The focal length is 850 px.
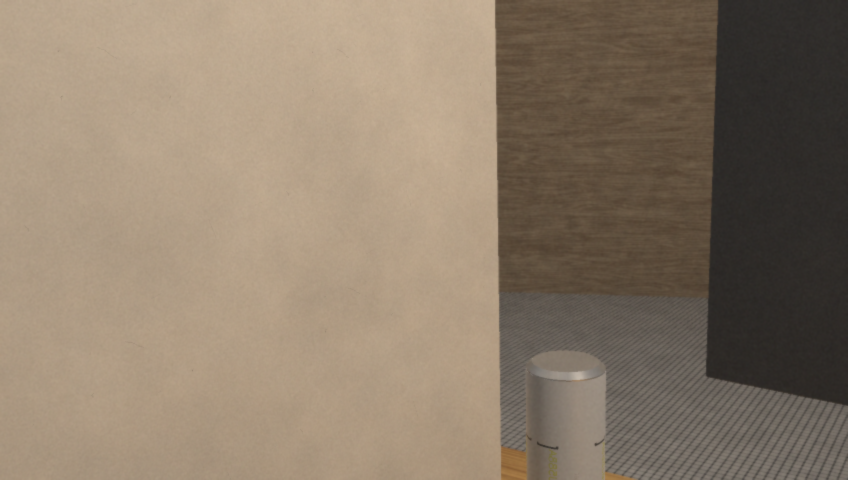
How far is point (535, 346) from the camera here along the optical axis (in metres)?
3.058

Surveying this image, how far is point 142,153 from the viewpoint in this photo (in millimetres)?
269

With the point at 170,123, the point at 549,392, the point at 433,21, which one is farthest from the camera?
the point at 549,392

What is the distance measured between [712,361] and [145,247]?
0.363 meters

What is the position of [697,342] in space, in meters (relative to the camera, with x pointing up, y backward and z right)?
(-0.367, -3.049, 0.980)

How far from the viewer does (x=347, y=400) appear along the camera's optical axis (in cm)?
34.1

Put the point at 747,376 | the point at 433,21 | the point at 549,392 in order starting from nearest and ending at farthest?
1. the point at 433,21
2. the point at 747,376
3. the point at 549,392

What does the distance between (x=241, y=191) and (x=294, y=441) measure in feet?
0.324

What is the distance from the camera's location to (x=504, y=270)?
3.837m

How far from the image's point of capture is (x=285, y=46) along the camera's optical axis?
0.302 meters

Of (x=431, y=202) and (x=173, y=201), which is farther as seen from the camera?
(x=431, y=202)

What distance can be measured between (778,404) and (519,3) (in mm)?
1973

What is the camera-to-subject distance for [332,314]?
330 millimetres

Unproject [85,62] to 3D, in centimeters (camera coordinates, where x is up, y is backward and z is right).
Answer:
(5.3, -25.3, -10.1)

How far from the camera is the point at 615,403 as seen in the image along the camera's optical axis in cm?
250.2

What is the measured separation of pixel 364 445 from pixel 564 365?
0.241 m

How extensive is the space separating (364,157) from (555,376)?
0.269 meters

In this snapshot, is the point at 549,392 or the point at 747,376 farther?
the point at 549,392

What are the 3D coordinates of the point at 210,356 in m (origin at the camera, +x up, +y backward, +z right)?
(-0.040, -0.294, -0.074)

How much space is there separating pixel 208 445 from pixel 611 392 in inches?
95.04

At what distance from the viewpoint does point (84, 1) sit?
25.1cm

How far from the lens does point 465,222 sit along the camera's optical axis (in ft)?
1.241

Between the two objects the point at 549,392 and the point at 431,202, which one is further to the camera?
the point at 549,392
